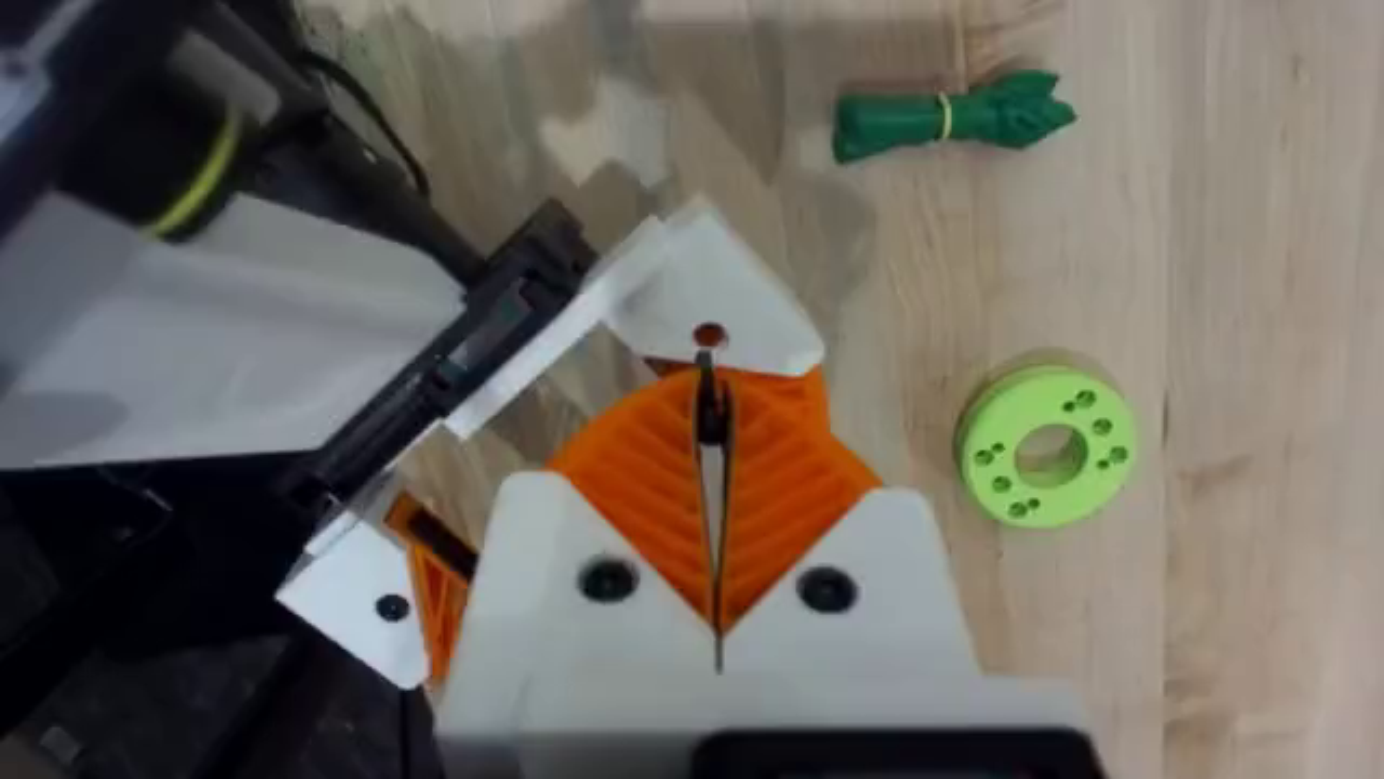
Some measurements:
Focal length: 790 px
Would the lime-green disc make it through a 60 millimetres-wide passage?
No

